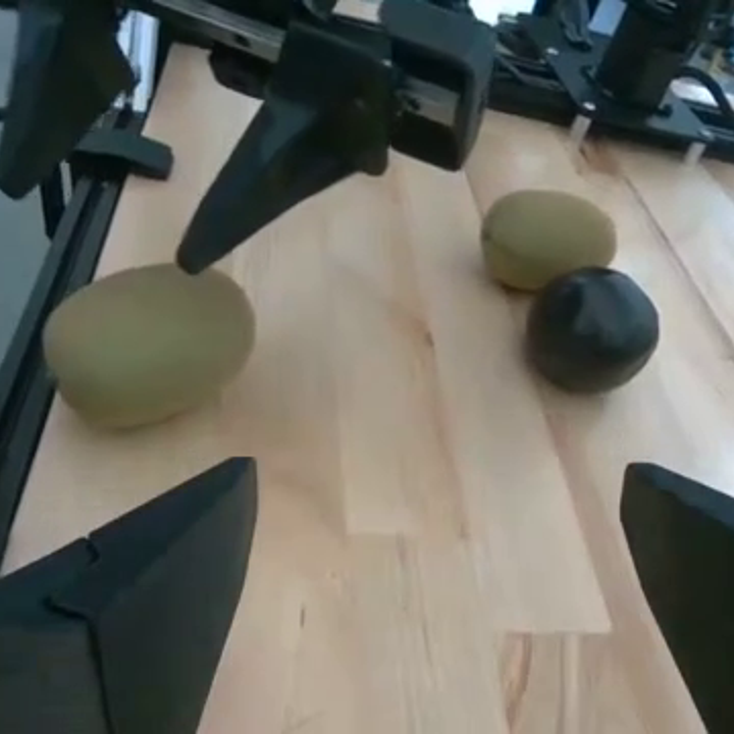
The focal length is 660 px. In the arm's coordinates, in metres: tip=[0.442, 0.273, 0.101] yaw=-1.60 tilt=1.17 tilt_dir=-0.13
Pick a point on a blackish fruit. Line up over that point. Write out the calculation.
Blackish fruit: at (594, 329)
Where the gripper would land: (340, 716)
Gap right in the image ≈ 0.095 m
Gap up in the image ≈ 0.148 m
Image right, in the arm's axes = (cos(yaw), sin(yaw)) = (cos(-1.60), sin(-1.60)) = (-0.029, -1.000)
Image up, in the arm's axes = (-sin(yaw), cos(yaw)) = (1.000, -0.029)
Move = gap right × image right + gap up × image up = 0.095 × (-0.029, -1.000) + 0.148 × (1.000, -0.029) = (0.145, -0.099) m
Target = tip + move = (0.442, 0.273) + (0.145, -0.099) = (0.587, 0.174) m
Length of the move = √(0.145² + (-0.099)²) = 0.176 m
Lined up before the move (within 0.02 m)? 0.176 ≥ 0.02, so no
